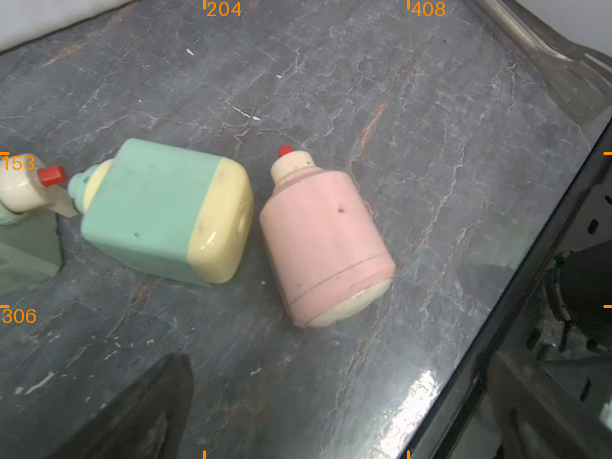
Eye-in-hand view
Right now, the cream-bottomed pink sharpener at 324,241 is six centimetres from the gripper tips.
